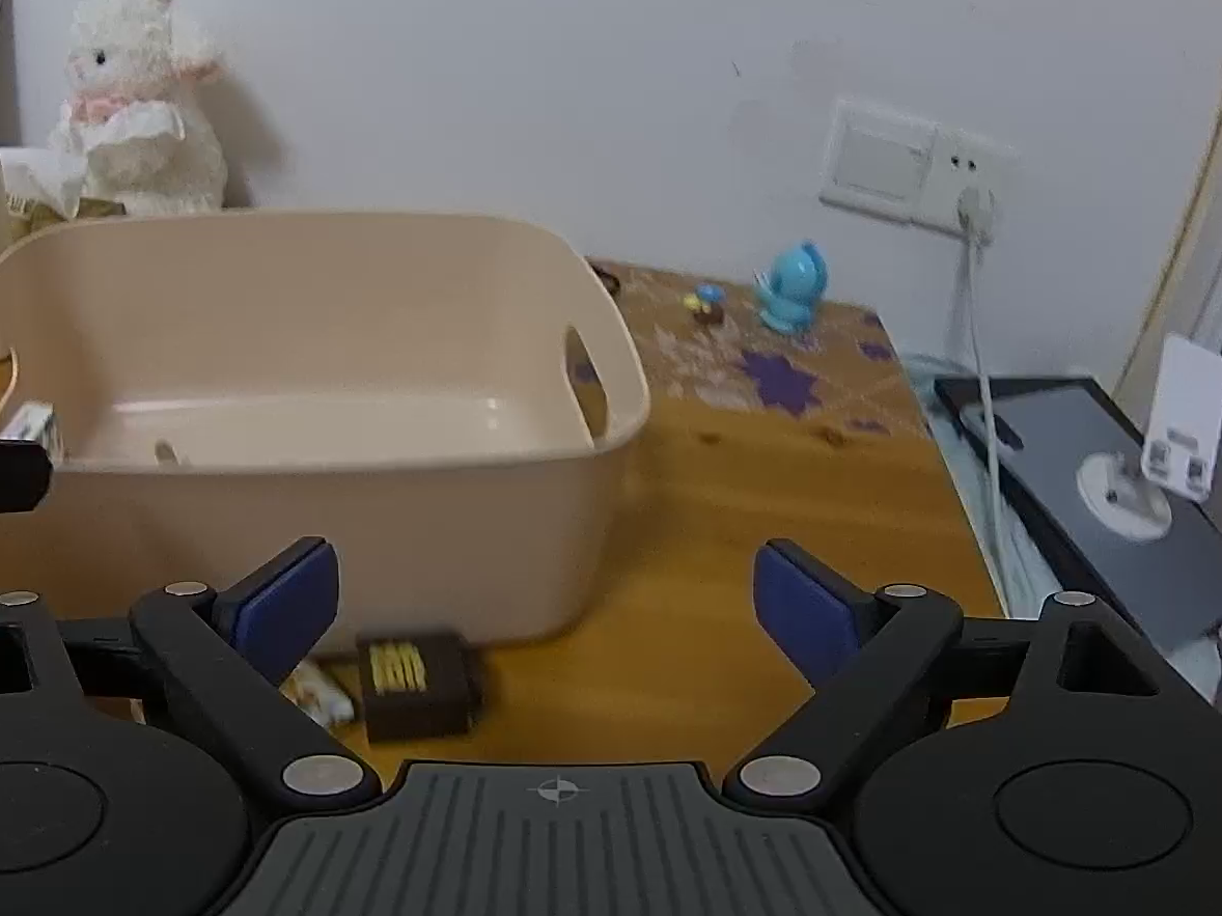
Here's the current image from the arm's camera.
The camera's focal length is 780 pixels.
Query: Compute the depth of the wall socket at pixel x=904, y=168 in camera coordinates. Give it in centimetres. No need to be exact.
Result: 59
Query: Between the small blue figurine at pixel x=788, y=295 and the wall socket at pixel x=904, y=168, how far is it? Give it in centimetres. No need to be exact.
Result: 16
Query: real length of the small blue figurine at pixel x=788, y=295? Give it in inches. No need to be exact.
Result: 3
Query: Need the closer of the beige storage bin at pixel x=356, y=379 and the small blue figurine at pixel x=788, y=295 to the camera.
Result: beige storage bin
